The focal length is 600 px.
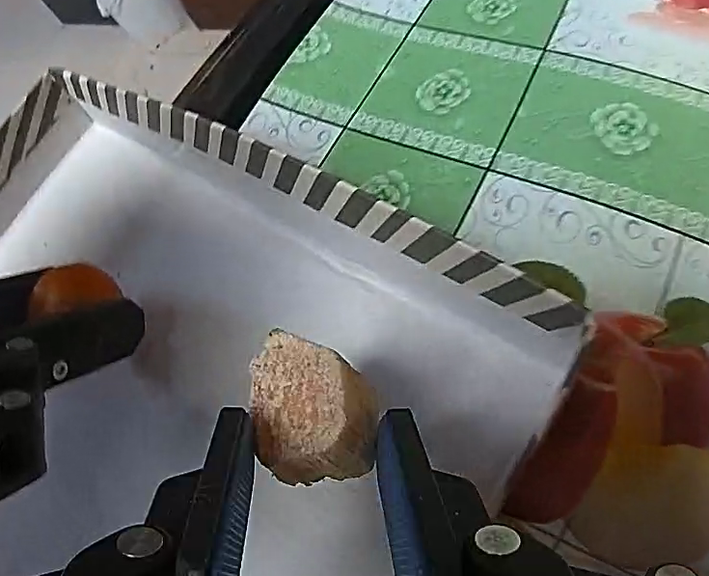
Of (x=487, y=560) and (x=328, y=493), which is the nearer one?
(x=487, y=560)

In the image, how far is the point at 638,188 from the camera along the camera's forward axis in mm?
173

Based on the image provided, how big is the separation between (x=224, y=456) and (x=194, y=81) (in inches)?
8.33

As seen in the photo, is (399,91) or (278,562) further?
(399,91)

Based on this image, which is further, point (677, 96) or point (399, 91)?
point (399, 91)

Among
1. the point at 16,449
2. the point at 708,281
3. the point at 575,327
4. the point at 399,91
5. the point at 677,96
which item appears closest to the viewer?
the point at 16,449

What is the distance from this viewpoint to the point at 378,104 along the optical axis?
222 mm

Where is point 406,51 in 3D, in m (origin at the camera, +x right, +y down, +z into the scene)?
(0.023, -0.097, 0.231)

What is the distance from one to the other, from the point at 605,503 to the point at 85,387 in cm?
16.8

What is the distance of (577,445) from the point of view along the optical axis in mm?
148

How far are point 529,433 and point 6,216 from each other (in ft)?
0.731

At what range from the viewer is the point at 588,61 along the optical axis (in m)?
0.201

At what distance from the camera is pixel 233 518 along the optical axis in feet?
0.303

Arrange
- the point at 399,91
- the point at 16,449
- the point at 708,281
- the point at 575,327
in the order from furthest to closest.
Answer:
the point at 399,91 > the point at 708,281 > the point at 575,327 > the point at 16,449

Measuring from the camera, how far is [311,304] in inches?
7.14

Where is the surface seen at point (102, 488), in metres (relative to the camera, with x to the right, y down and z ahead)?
(-0.080, 0.065, 0.172)

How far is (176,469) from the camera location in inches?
6.67

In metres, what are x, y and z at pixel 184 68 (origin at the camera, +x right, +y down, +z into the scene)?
(-0.467, -0.615, 1.533)

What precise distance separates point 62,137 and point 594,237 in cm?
21.6

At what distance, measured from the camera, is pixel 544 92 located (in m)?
0.200

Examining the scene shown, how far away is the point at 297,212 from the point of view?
18.2 cm

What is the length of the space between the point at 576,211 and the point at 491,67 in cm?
7.3

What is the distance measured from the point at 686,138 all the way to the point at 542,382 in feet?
0.326
